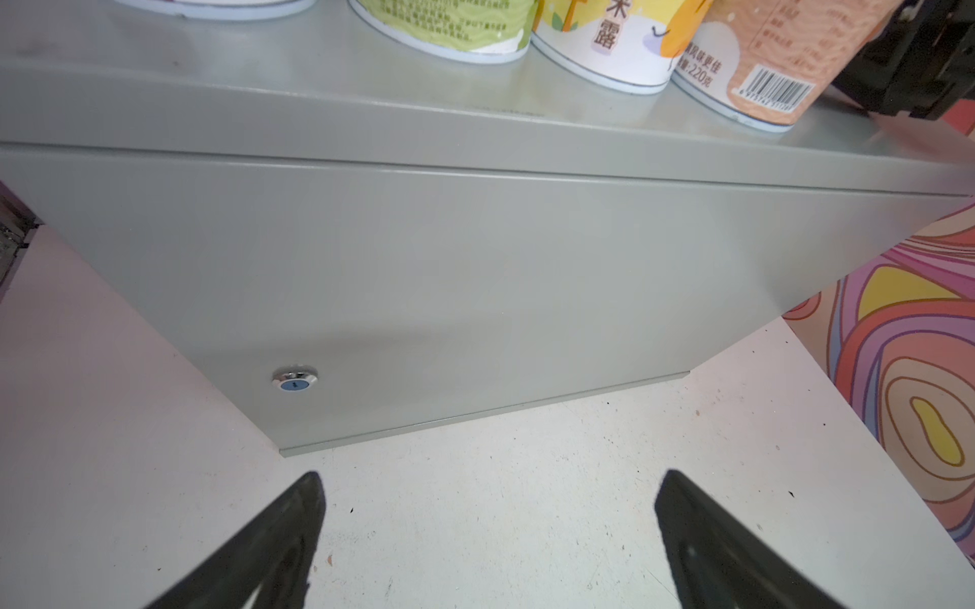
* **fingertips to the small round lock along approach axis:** 111mm
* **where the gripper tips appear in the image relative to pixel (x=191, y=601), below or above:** above
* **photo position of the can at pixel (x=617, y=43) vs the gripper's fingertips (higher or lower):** higher
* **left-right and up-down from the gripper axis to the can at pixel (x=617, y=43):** 52mm right, 112mm up
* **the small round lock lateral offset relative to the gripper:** 123mm left
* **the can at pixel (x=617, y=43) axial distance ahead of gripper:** 102mm
